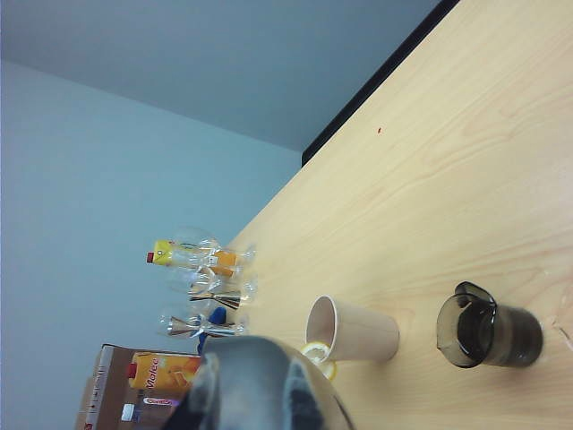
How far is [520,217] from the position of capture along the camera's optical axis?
376 millimetres

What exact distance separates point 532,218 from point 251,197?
7.033 ft

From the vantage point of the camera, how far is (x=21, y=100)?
205.2 cm

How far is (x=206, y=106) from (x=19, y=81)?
3.086 feet

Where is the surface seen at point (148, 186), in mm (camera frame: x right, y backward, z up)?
(-768, -2184, 144)

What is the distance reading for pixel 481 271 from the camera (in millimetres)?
402

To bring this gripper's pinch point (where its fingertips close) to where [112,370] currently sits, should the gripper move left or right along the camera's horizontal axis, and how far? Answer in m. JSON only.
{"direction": "left", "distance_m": 0.463}

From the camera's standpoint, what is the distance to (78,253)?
75.28 inches

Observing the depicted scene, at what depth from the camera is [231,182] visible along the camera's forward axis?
2.433 m

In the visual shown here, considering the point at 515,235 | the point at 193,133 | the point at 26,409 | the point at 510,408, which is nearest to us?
the point at 510,408

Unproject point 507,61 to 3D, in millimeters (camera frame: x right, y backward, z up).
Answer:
(228, -433, 161)

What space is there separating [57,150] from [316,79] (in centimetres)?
136.2

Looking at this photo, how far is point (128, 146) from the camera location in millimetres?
2219

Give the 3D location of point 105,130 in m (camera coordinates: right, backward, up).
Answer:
(-0.999, -2.192, 0.447)

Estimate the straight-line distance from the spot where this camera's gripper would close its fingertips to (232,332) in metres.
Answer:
0.998

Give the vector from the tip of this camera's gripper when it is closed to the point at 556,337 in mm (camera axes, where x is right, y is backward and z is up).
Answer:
(217, -226, -60)

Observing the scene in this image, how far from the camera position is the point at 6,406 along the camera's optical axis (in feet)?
5.224

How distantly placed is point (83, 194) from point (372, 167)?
1805mm

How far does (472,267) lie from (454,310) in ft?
0.253

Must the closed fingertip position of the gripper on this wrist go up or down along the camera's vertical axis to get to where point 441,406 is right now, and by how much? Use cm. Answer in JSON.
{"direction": "down", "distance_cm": 15.4}

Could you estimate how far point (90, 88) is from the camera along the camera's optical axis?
2.245 m

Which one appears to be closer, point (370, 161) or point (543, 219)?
point (543, 219)

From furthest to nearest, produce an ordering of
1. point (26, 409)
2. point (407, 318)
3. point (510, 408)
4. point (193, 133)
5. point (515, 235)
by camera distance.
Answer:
point (193, 133), point (26, 409), point (407, 318), point (515, 235), point (510, 408)

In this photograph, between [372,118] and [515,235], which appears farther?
[372,118]

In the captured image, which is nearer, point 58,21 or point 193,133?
point 58,21

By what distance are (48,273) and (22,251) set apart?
0.148 m

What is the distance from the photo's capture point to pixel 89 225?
1979 mm
